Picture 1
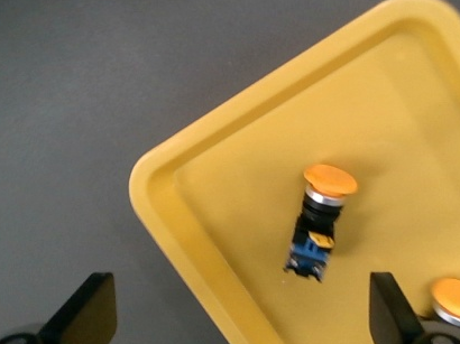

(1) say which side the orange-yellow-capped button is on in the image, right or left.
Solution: right
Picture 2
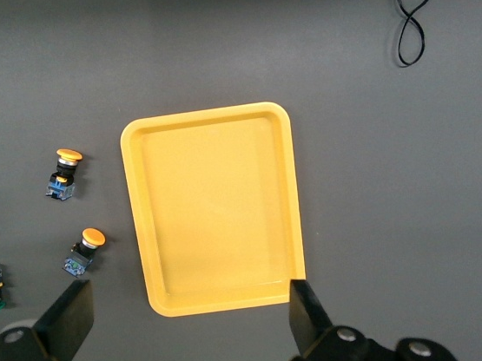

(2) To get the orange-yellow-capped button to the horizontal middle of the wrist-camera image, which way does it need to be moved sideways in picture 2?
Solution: right
